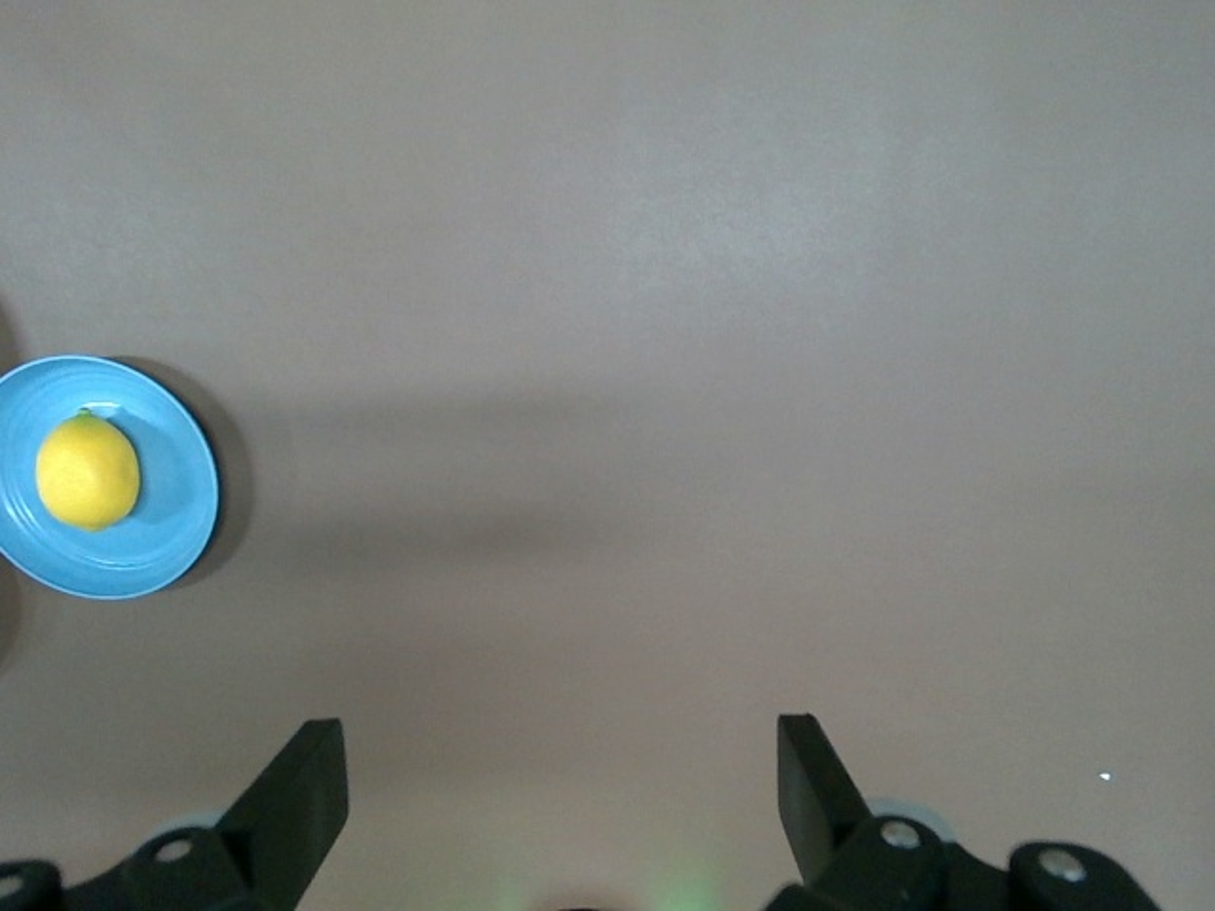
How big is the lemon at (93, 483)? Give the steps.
Real size ≈ 7.9 cm
Opposite edges: (56, 427), (117, 518)
Size in pixels = √((117 − 56)² + (518 − 427)²) = 110 px
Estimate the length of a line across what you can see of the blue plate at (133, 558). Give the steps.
Real size ≈ 19.4 cm
Opposite edges: (109, 361), (109, 598)
Size in pixels = 598 − 361 = 237 px
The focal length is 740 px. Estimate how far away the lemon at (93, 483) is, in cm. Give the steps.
Depth = focal length × real size / size in pixels = 740 × 7.9 / 110 = 53.1 cm
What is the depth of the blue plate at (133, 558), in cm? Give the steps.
Depth = focal length × real size / size in pixels = 740 × 19.4 / 237 = 60.6 cm
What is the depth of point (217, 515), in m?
0.579
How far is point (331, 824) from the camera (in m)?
0.142
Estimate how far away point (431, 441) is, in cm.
58.9
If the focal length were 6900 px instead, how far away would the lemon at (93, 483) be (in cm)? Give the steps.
Depth = focal length × real size / size in pixels = 6900 × 7.9 / 110 = 495.5 cm
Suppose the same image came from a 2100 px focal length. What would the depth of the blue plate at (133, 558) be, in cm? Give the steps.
Depth = focal length × real size / size in pixels = 2100 × 19.4 / 237 = 171.9 cm
